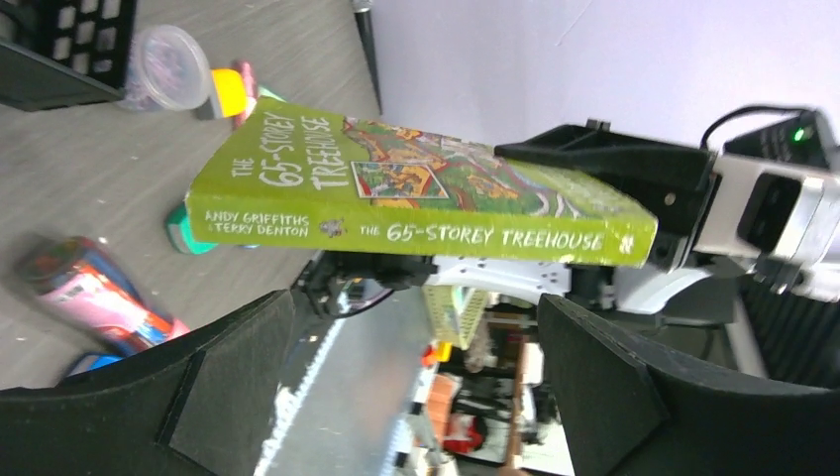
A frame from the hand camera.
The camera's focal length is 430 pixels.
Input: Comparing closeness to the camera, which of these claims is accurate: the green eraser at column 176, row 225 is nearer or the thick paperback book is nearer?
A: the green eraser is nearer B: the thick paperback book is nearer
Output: B
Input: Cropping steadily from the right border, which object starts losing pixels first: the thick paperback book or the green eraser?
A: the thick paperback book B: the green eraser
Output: A
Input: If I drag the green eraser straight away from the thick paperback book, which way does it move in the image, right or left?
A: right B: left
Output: B
